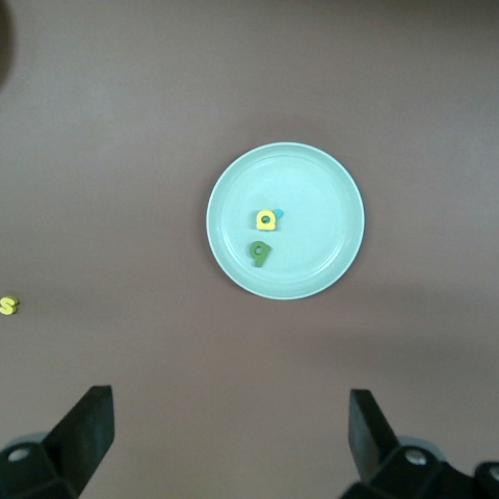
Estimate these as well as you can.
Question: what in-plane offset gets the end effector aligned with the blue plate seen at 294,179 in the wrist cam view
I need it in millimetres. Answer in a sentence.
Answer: Getting the TCP in line with the blue plate seen at 294,179 takes 57 millimetres to the right and 110 millimetres up.

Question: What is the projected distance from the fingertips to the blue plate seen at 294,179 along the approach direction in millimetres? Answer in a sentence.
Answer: For the fingertips to be even with the blue plate seen at 294,179, the arm must advance 366 millimetres.

